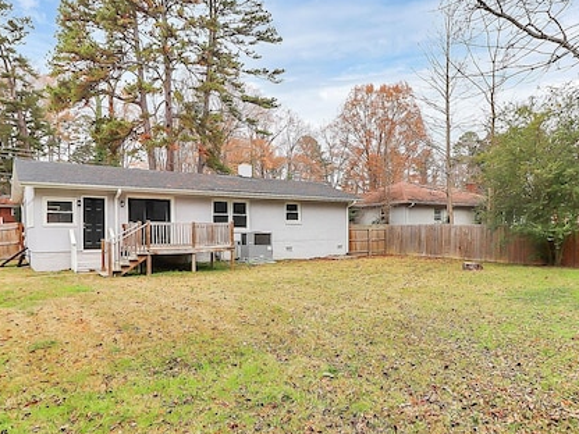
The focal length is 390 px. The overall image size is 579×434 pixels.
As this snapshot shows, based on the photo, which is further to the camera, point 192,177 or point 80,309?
point 192,177

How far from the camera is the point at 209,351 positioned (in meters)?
4.45

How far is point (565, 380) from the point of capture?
3382 mm

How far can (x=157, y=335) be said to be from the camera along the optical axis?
16.6 ft

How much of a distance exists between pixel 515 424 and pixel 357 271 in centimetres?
868

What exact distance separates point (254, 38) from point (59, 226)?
1352 centimetres

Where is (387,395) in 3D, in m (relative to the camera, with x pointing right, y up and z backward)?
(0.84, -1.52, -3.27)

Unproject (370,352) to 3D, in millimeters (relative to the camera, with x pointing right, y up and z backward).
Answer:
(923, -1515, -4310)

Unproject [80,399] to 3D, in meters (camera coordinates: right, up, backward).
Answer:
(-1.72, -1.51, -3.36)

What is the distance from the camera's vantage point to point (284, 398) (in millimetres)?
3284

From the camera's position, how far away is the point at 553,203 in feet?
36.4

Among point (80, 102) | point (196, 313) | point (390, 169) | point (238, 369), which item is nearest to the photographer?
point (238, 369)

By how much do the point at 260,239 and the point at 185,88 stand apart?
1086cm

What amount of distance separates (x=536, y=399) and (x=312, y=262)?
11.4m

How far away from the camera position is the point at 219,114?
64.5 ft

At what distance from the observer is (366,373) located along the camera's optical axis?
3748mm

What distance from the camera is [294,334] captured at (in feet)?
16.6

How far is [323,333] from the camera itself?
5.09m

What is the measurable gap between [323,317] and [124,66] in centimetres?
1734

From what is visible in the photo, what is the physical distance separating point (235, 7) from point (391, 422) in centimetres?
2115

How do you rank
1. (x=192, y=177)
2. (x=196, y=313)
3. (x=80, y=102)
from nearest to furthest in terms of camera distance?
(x=196, y=313), (x=192, y=177), (x=80, y=102)

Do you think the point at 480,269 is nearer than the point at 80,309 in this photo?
No

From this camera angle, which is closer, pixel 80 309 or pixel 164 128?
pixel 80 309
